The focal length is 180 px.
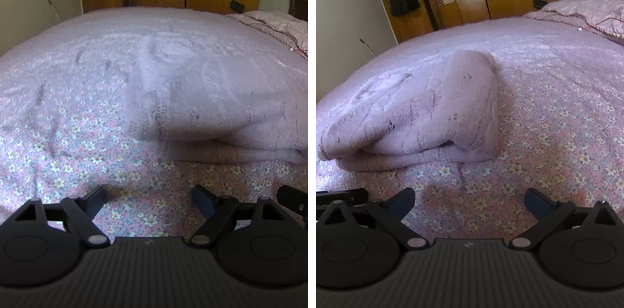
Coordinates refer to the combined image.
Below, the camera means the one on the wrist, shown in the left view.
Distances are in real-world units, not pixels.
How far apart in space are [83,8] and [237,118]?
3.87m

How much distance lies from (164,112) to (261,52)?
0.52m

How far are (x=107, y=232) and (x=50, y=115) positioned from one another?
0.16m

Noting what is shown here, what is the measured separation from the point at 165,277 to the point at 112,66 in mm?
307

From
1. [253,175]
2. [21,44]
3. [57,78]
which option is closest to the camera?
[253,175]

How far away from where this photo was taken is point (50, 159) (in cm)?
15.5

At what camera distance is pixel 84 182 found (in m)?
0.14

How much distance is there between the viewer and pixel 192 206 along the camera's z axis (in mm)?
135

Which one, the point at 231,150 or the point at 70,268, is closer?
the point at 70,268

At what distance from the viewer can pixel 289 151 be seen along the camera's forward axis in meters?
0.16

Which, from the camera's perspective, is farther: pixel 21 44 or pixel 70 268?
pixel 21 44

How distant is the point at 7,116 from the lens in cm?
20.1

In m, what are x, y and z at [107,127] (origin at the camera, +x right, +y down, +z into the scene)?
(-0.050, -0.028, 0.182)

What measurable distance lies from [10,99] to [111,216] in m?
0.29

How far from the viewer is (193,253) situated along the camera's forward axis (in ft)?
0.18

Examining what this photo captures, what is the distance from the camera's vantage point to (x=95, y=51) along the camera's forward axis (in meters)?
0.33

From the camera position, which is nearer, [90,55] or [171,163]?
[171,163]

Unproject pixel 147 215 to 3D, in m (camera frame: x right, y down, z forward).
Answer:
(-0.005, 0.047, 0.130)

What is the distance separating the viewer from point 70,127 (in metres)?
0.18

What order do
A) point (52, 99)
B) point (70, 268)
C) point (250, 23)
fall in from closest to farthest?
point (70, 268) → point (52, 99) → point (250, 23)

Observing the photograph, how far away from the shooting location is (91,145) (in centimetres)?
16.8

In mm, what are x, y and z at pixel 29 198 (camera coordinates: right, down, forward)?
(-115, 42, 131)

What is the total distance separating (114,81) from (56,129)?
11.2 cm
